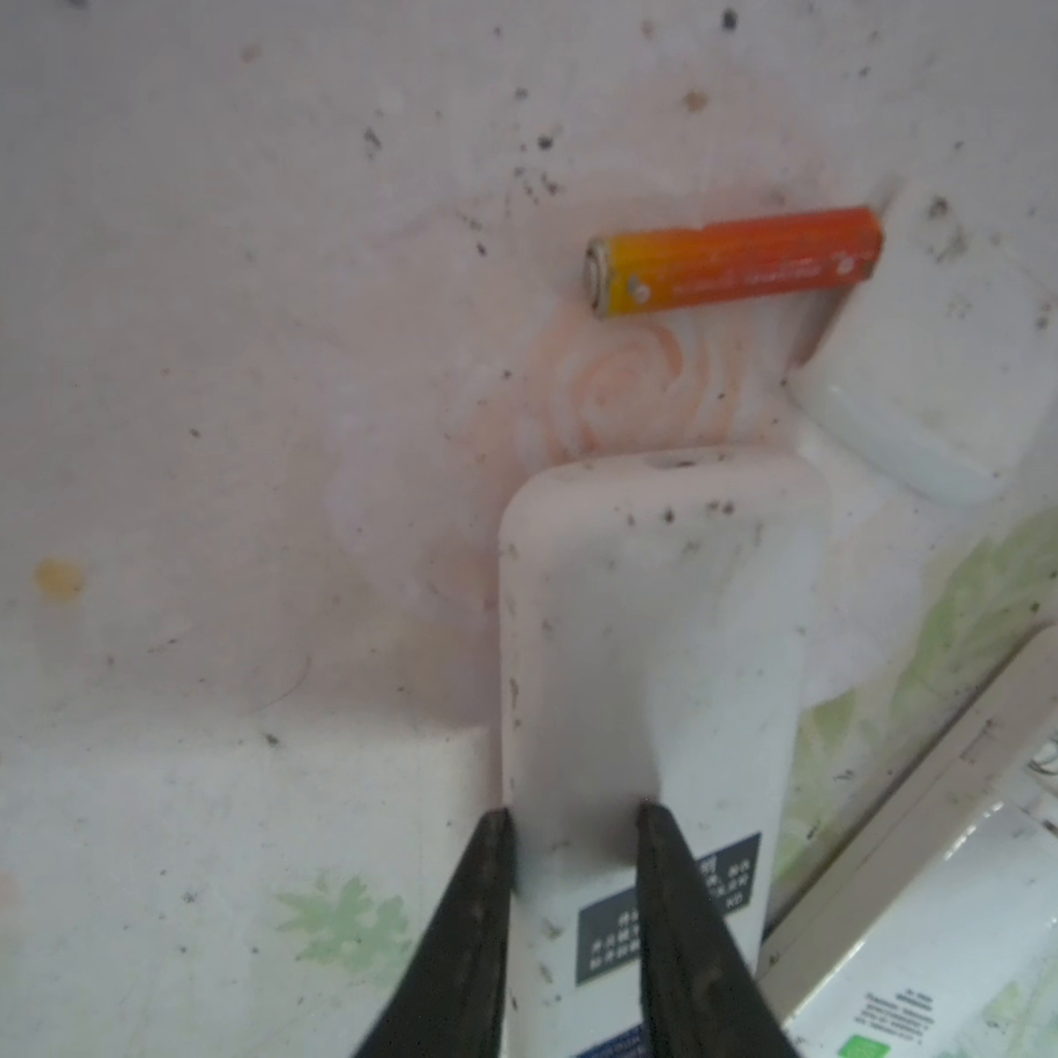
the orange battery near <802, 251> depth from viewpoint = 3.3 inches
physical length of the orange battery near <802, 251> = 1.7 inches
